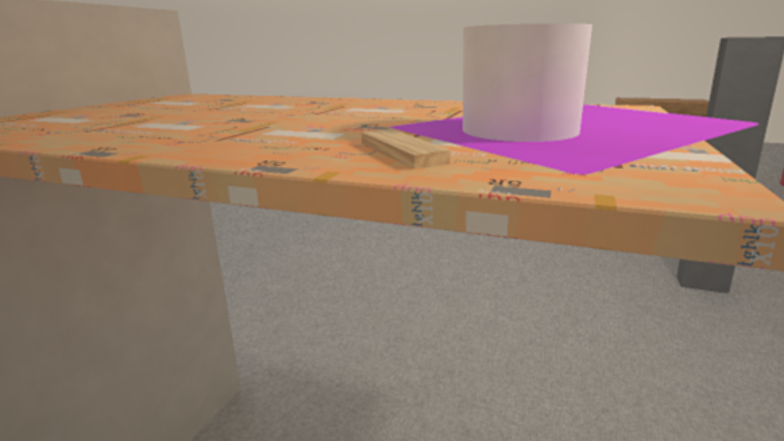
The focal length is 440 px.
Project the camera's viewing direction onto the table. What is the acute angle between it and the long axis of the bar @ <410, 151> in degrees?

about 24 degrees

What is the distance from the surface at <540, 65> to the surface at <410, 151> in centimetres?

about 17 cm

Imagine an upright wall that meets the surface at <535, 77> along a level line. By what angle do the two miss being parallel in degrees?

about 1 degree

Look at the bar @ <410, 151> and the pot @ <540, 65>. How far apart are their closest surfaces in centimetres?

about 9 cm

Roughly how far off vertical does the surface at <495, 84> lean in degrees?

about 1 degree

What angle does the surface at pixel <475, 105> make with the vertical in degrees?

about 1 degree

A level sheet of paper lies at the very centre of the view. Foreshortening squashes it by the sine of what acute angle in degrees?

about 22 degrees

